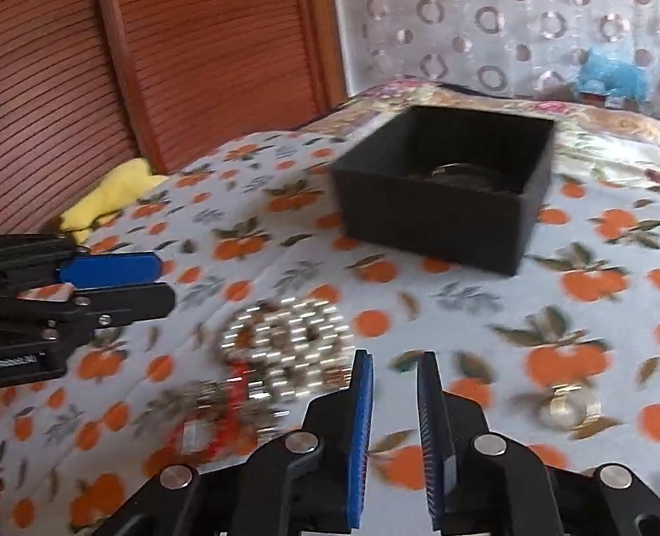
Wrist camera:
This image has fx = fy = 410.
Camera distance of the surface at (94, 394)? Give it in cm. about 22.4 cm
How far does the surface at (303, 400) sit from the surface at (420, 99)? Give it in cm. about 135.3 cm
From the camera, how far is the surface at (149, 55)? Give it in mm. about 836 mm
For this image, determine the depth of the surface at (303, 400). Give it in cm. about 19.5 cm
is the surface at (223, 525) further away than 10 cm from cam no
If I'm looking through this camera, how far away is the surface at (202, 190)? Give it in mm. about 416 mm
